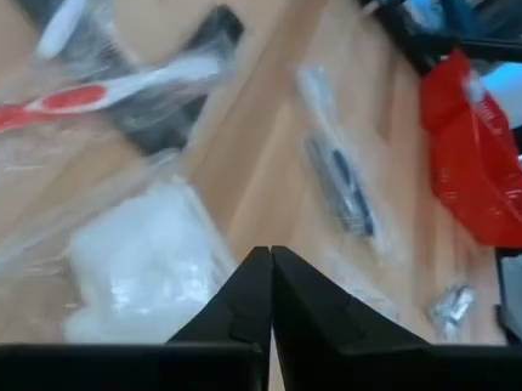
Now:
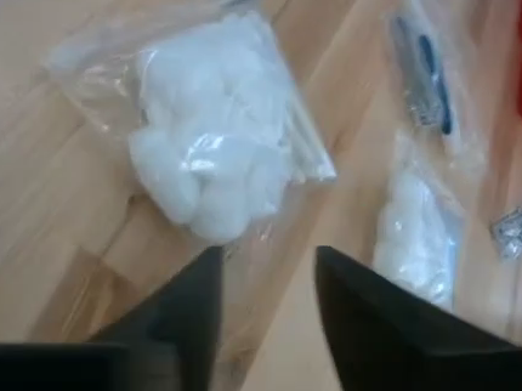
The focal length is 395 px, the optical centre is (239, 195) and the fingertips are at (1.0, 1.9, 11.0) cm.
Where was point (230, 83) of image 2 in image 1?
[158, 253]
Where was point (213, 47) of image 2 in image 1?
[139, 222]
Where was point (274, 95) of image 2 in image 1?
[200, 252]
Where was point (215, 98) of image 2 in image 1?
[145, 271]
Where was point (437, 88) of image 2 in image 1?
[355, 197]
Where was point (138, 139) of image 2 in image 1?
[73, 323]
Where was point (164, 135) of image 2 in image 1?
[97, 316]
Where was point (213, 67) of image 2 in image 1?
[140, 241]
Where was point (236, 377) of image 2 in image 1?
out of view
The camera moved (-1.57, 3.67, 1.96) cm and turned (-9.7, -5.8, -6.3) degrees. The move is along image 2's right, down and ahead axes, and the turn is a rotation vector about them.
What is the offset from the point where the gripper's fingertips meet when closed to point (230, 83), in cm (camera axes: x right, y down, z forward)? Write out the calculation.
Match in image 1: (158, 253)
Lens distortion: small
Corrected for the turn = (158, 253) rotated by (9.7, 5.8, 6.3) degrees = (197, 179)
Parallax in y = 179 - 83 = 96 px
Pixels from centre = 179 - 195 = -16 px
Depth = (focal length × move down - pixels from centre × move ahead) / parallax = (395 × 3.67 - (-16) × 1.96) / 96 = (1449.65 - (-31.36)) / 96 = 1481.01 / 96 = 15.4 cm
Right of the camera = (x - centre x) × depth / focal length = (230 - 239) × 15.4 / 395 = -0.4 cm
Down from the camera = (y - centre y) × depth / focal length = (83 - 195) × 15.4 / 395 = -4.4 cm
From the fingertips = (right, down, depth) - fingertips = (-0.4, -4.4, 15.4) - (1.0, 1.9, 11.0) = (-1.4, -6.3, 4.4) cm
Would the fingertips close on that exact spot? no
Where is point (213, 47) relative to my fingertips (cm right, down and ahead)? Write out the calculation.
Match in image 1: (139, 222)
Lens distortion: small
Corrected for the turn = (139, 222) rotated by (9.7, 5.8, 6.3) degrees = (182, 146)
Parallax in y = 146 - 47 = 99 px
Pixels from centre = 146 - 195 = -49 px
Depth = (focal length × move down - pixels from centre × move ahead) / parallax = (395 × 3.67 - (-49) × 1.96) / 99 = (1449.65 - (-96.04)) / 99 = 1545.69 / 99 = 15.6 cm
Right of the camera = (x - centre x) × depth / focal length = (213 - 239) × 15.6 / 395 = -1.0 cm
Down from the camera = (y - centre y) × depth / focal length = (47 - 195) × 15.6 / 395 = -5.8 cm
From the fingertips = (right, down, depth) - fingertips = (-1.0, -5.8, 15.6) - (1.0, 1.9, 11.0) = (-2.0, -7.7, 4.6) cm
Would the fingertips close on that exact spot? no
